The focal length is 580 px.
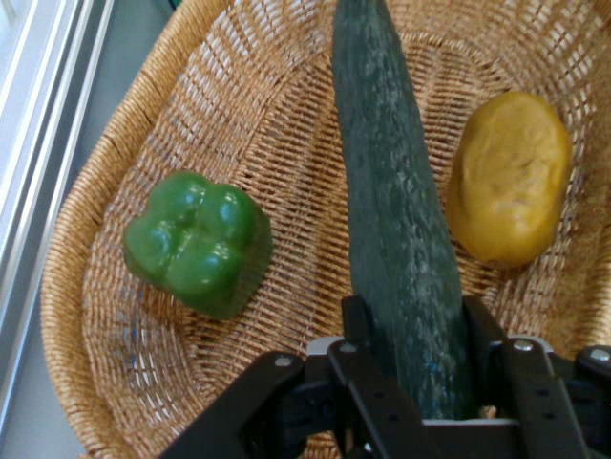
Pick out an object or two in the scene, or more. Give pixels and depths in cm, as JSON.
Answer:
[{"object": "yellow potato", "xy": [510, 179], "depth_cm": 26.8}, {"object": "green pepper", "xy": [199, 244], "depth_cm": 26.8}]

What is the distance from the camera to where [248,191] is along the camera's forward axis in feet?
1.192

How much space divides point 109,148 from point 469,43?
8.96 inches

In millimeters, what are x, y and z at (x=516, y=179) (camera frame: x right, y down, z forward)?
(96, -23, 267)

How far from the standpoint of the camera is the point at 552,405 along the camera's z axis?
10.5 centimetres

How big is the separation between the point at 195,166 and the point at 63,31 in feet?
0.751

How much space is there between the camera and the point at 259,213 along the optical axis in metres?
0.292

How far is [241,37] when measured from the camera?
0.372 m

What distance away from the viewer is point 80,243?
11.84 inches

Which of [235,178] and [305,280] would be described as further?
[235,178]

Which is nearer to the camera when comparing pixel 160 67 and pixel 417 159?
pixel 417 159

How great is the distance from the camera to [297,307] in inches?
12.85

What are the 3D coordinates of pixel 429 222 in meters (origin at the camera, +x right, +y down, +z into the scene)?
(0.037, -0.002, 0.173)

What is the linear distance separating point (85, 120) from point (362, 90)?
37.6 cm

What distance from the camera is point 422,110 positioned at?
1.172 ft

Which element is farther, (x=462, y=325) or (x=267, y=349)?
(x=267, y=349)

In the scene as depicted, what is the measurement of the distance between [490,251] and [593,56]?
0.129 metres

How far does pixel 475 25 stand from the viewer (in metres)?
0.365
